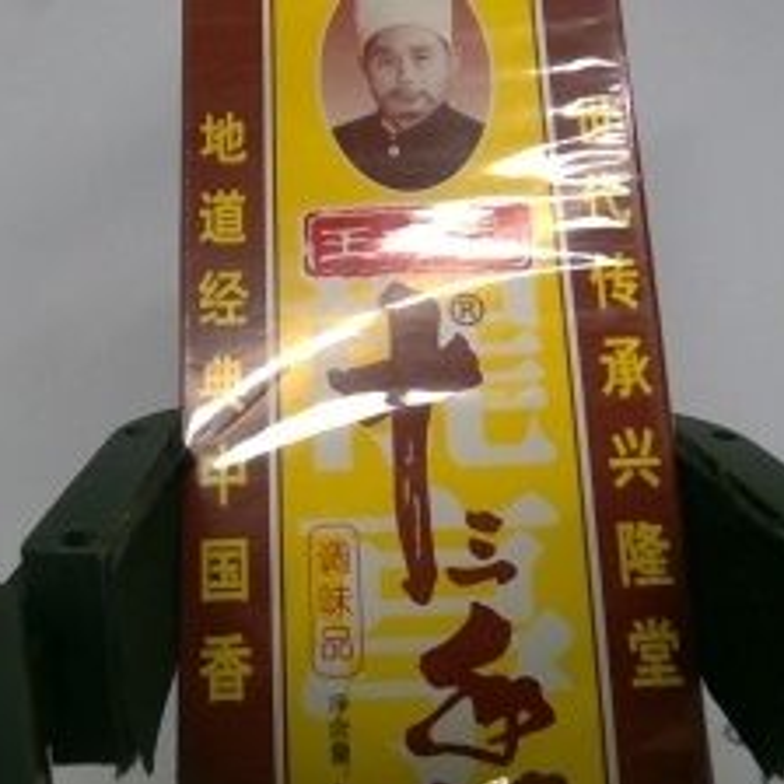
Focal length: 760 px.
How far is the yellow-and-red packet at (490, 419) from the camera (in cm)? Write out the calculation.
True size ≈ 5.2 cm
Endpoints: (187, 419), (670, 419)
Size in the image = 670 - 187 = 483 px
Distance = focal length × true size / size in the image = 760 × 5.2 / 483 = 8.2 cm
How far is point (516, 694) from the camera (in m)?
0.076
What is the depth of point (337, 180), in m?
0.087
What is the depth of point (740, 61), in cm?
17.6
